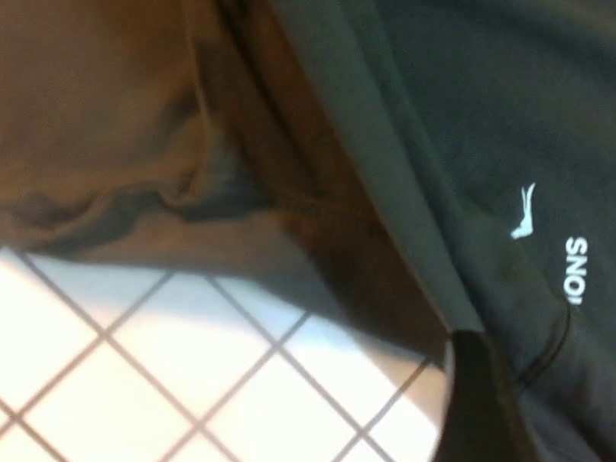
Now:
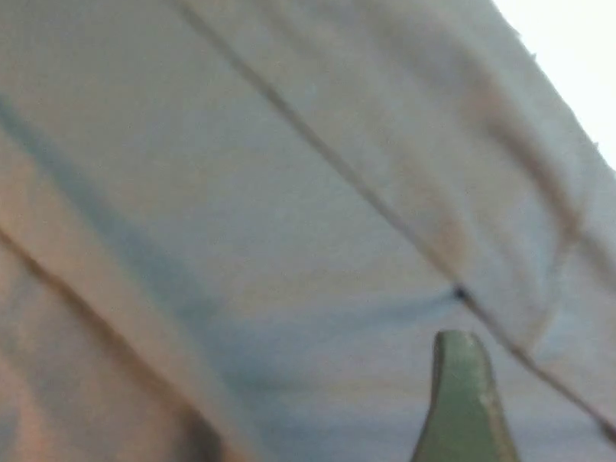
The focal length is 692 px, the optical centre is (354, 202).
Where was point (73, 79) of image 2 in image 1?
out of view
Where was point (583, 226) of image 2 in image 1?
out of view
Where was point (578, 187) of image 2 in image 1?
out of view
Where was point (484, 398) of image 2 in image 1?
on the gripper
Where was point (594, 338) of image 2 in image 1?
out of view
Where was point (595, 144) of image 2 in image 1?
out of view
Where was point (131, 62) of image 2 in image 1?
out of view
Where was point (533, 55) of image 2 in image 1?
out of view
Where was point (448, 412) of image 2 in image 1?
on the gripper
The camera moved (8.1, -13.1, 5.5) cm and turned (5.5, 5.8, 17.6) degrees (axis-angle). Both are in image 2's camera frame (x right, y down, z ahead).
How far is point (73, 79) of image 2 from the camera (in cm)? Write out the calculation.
Match in image 1: out of view, so can't triangulate
Depth by eye ~ 27.3 cm
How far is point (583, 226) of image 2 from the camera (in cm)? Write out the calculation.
Match in image 1: out of view, so can't triangulate
Depth by eye ~ 32.6 cm
